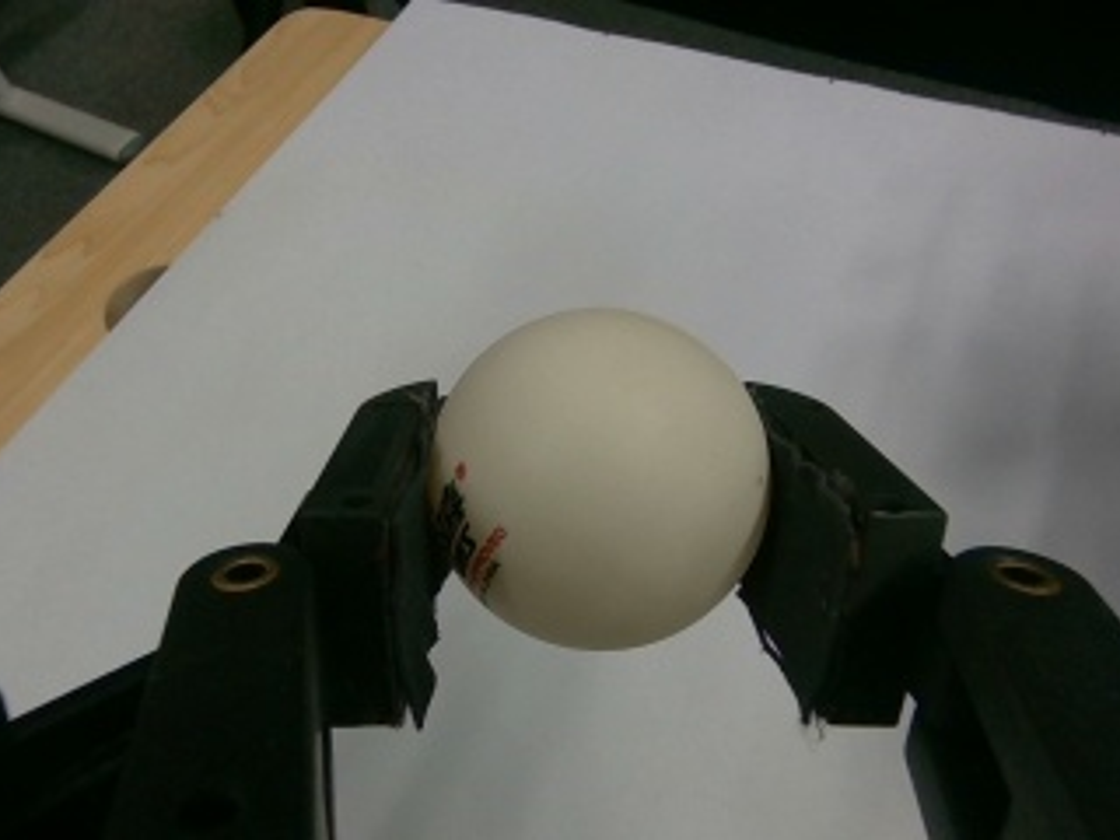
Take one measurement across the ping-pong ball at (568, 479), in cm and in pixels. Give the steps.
Real size ~ 3.4 cm
Edges: (432, 479), (768, 479)
Size in pixels = 768 - 432 = 336 px
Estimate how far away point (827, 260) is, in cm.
33.1
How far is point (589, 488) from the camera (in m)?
0.07
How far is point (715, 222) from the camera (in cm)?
34.7
